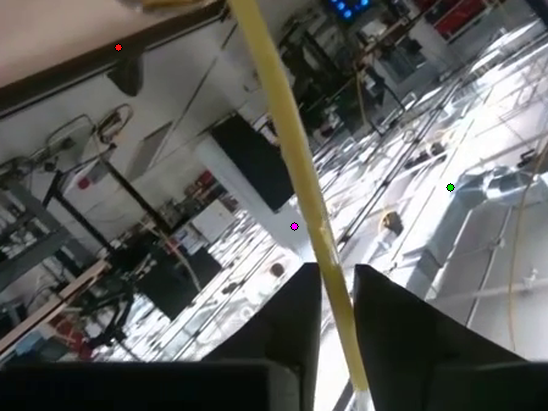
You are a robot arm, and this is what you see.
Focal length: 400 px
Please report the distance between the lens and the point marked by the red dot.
Seen from the camera, the point marked by the red dot lies at a depth of 0.44 m.
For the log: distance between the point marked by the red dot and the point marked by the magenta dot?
The point marked by the magenta dot lies at a distance from the point marked by the red dot of about 5.29 m.
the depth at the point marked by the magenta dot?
The point marked by the magenta dot lies at roughly 5.68 m from the camera.
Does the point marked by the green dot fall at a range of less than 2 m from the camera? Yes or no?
no
